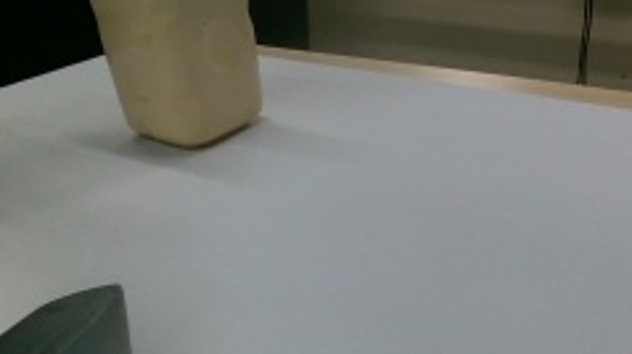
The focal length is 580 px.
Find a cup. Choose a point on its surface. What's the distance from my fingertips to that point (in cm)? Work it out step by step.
Where the fingertips would meet: pixel (401, 299), depth ≈ 11.2 cm
Cup: pixel (173, 17), depth ≈ 34.3 cm
Forward = object depth − fingertip depth = 34.3 − 11.2 = 23.1 cm
Right of the fingertips ≈ -11.8 cm
Down from the fingertips ≈ -15.6 cm
Distance = √(forward² + right² + down²) = √(23.1² + (-11.8)² + (-15.6)²) = 30.3 cm
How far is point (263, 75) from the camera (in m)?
0.525
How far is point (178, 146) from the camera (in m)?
0.397
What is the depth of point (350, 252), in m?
0.278
